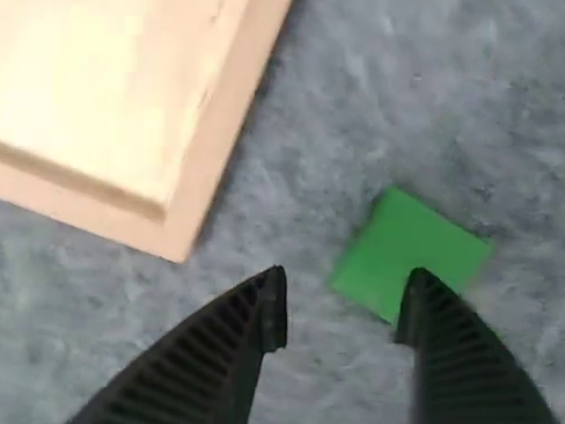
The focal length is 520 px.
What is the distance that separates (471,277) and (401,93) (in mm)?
62

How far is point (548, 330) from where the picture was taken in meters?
0.17

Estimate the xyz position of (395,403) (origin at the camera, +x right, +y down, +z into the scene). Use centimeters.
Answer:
(3.7, 6.3, 17.5)

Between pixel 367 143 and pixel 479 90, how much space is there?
0.04m

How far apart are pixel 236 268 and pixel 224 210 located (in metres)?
0.02

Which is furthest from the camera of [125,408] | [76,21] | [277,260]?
[277,260]

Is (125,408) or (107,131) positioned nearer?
(125,408)

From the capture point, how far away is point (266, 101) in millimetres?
146

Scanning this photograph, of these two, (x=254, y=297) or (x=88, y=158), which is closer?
(x=254, y=297)

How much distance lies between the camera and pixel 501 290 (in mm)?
165

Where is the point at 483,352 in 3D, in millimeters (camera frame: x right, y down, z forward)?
(37, 26, 95)

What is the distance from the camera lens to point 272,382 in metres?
0.17

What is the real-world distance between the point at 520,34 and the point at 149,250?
11.9 cm

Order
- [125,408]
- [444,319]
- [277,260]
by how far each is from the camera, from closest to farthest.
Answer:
[125,408] → [444,319] → [277,260]

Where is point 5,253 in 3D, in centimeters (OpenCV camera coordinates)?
(-7.9, 1.2, 15.5)

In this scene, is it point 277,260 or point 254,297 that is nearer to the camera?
point 254,297

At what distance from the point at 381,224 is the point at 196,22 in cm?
7.5

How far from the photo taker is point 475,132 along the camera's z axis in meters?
0.15

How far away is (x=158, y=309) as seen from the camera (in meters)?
0.16

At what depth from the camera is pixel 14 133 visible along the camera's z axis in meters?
0.14

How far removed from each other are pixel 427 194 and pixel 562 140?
42mm

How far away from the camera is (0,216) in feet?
0.50

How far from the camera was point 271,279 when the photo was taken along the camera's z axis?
119mm
